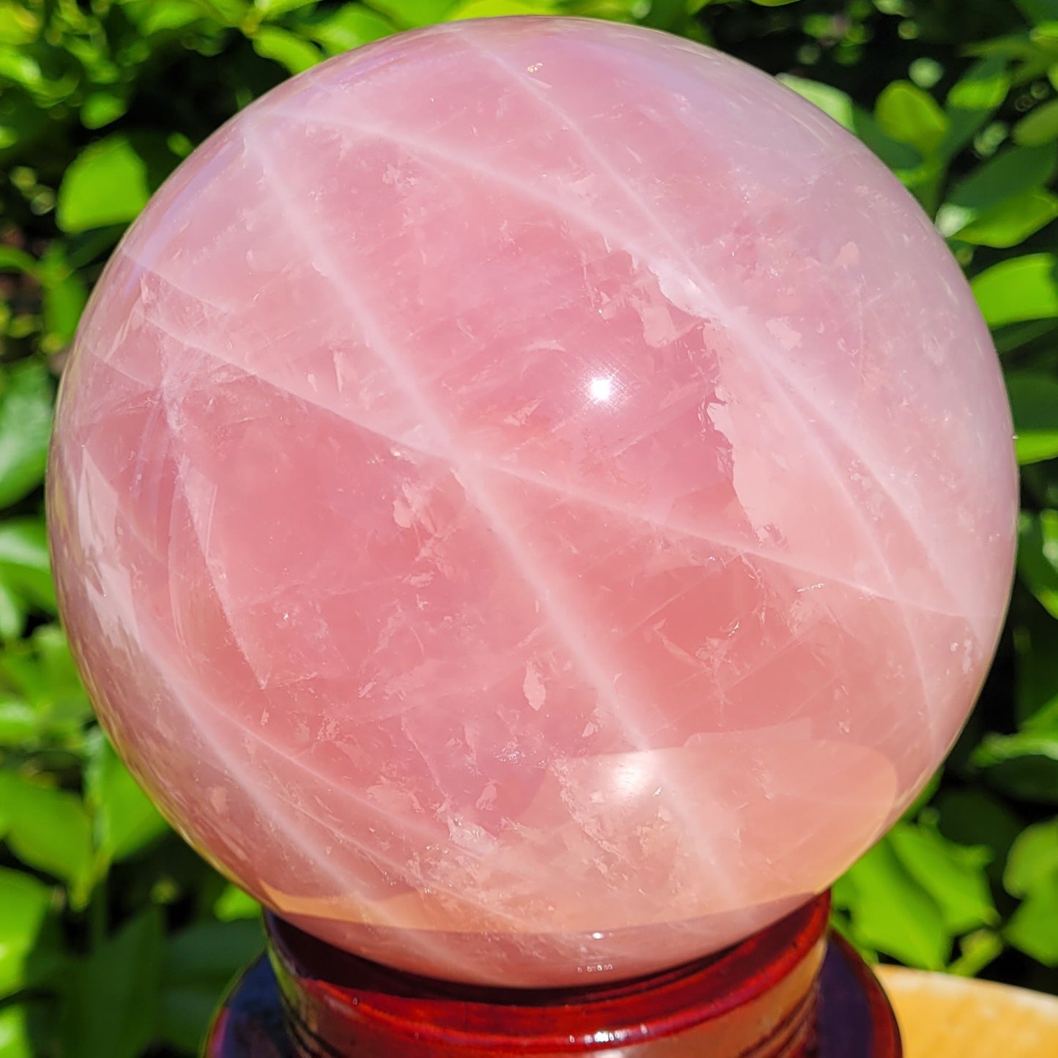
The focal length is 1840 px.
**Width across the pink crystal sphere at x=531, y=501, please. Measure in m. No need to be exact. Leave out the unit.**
0.13

